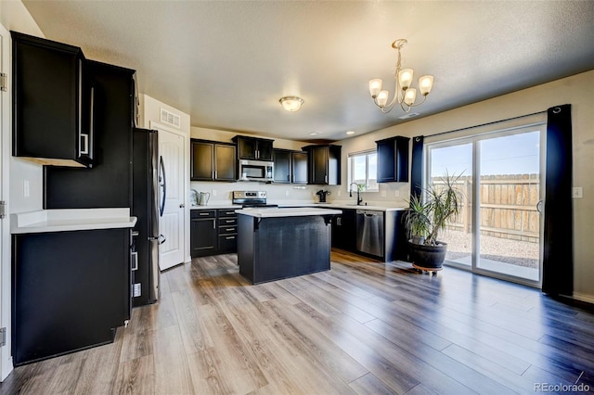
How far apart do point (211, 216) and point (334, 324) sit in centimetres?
318

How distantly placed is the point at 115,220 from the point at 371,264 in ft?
11.5

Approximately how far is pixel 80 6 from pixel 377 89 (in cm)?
243

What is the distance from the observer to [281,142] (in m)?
6.24

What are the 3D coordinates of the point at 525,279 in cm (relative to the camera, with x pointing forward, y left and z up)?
(318, -290, -104)

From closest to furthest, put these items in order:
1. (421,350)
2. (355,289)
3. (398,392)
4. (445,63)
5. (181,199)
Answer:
(398,392), (421,350), (445,63), (355,289), (181,199)

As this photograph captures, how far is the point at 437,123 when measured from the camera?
410 centimetres

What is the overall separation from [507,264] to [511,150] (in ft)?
5.05

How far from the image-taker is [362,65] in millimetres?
2594

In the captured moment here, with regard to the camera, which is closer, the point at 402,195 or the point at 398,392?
the point at 398,392

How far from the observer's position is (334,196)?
6523 millimetres

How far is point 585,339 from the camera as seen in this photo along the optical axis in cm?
197

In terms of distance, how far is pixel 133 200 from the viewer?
2482 millimetres

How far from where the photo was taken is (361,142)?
566 cm

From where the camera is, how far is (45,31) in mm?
2092

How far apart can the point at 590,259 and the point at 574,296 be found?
17.5 inches

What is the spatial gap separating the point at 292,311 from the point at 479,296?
212 centimetres

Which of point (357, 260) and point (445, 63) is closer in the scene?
point (445, 63)

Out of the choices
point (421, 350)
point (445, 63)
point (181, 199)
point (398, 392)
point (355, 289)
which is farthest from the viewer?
point (181, 199)

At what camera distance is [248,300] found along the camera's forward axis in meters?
2.69

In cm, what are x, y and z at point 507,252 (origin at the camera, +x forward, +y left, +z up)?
(342, -286, -75)

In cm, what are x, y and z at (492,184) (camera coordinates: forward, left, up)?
(353, -274, 18)

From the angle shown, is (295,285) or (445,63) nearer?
(445,63)
